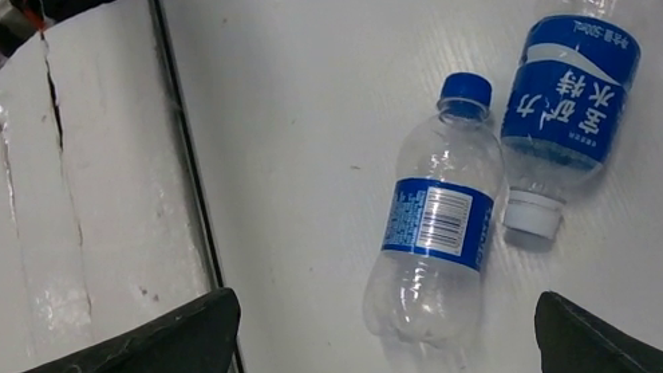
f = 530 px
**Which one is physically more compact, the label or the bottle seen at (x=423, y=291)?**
label

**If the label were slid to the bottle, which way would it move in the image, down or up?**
down

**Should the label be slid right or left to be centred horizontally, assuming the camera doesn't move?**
left

